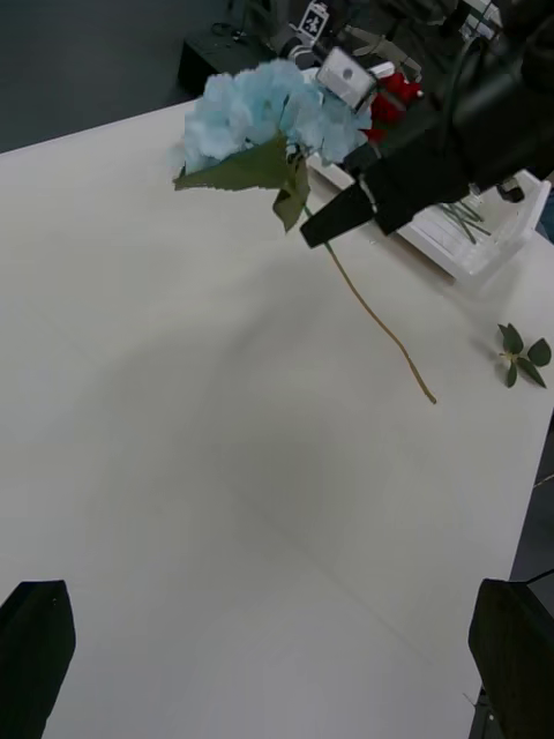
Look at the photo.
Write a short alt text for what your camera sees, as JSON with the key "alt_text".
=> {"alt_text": "A black robotic gripper holding a light blue artificial flower by its stem above a white table"}
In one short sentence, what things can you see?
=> I can see a blue flower with a long stem, a black gripper arm, a white tray, something red behind the arm, a leafy sprig and a white table.
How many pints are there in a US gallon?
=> 8 pints
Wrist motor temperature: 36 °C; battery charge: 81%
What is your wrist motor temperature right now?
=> 36 °C
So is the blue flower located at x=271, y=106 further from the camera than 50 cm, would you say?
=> no
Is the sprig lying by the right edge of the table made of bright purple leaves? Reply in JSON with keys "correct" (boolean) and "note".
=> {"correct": false, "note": "The leaves of the sprig by the right edge are green, not purple."}
